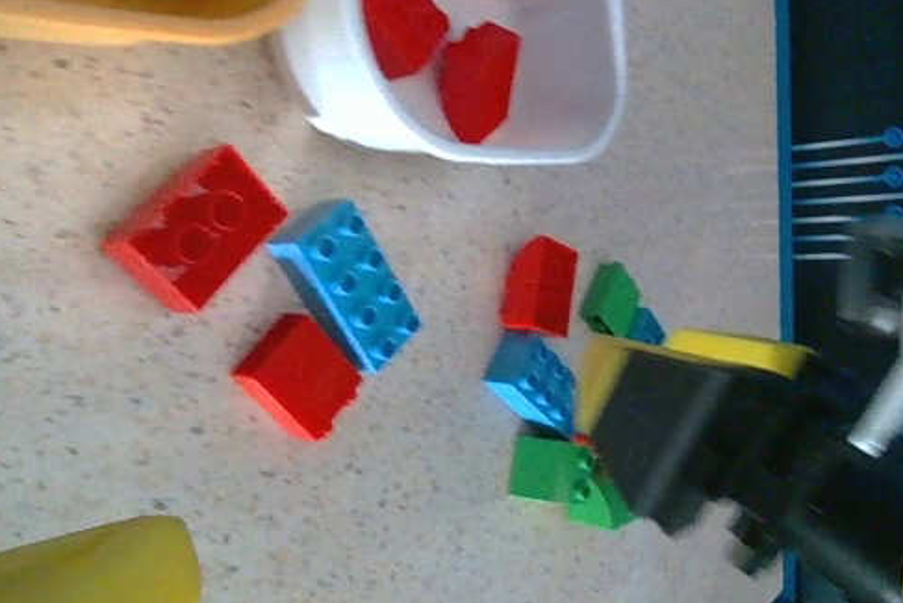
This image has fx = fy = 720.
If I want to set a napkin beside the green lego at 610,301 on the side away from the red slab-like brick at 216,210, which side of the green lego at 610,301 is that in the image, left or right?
right
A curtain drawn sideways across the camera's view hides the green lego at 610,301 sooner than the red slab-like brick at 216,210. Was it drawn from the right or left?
right
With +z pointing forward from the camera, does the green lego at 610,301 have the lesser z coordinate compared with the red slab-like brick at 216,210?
no
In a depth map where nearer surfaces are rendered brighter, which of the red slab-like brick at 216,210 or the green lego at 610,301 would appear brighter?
the red slab-like brick
